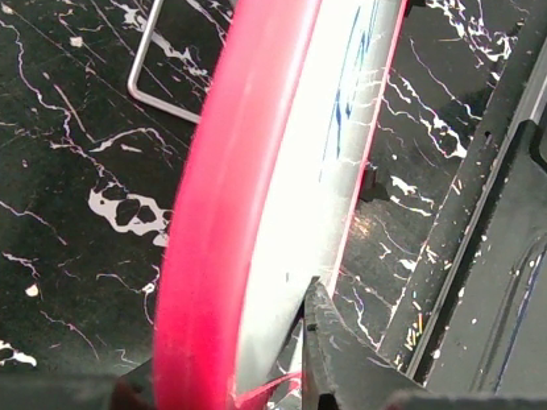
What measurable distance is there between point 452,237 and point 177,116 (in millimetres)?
226

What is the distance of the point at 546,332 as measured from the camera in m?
0.400

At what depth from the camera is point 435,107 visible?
395 mm

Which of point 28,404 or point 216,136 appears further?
point 216,136

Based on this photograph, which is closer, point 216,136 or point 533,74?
point 216,136

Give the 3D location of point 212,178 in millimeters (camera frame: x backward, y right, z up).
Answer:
(-63, -7, 3)

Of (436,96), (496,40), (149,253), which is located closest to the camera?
(149,253)

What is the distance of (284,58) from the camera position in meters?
0.066

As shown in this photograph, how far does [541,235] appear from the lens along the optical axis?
417mm

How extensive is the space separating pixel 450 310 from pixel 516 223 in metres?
0.099

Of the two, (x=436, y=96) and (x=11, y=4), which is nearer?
(x=11, y=4)

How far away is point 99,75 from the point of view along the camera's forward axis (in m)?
0.287

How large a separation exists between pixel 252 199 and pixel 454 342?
340mm

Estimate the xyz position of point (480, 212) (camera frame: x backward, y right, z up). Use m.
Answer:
(-0.407, 0.165, -0.007)

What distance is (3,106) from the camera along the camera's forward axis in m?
0.263

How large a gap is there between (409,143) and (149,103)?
18.8 cm

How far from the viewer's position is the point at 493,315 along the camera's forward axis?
1.251ft

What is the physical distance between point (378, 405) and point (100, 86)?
26.1 centimetres

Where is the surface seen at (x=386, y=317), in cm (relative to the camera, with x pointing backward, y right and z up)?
(-34.1, 7.6, -7.5)

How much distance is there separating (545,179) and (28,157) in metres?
0.392

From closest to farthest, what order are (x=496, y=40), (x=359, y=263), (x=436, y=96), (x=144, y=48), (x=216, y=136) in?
(x=216, y=136), (x=144, y=48), (x=359, y=263), (x=436, y=96), (x=496, y=40)

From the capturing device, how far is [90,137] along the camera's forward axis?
0.279 meters

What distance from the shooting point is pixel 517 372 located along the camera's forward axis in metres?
0.380
